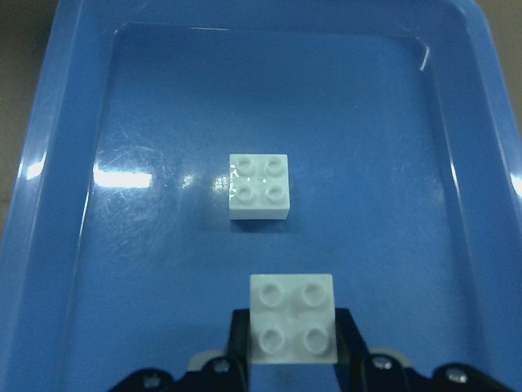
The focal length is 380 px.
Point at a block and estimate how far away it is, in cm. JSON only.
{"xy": [292, 308], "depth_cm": 14.2}
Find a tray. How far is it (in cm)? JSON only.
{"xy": [127, 265], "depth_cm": 20.0}
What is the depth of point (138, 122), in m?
0.230
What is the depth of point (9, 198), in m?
0.209
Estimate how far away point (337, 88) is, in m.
0.248
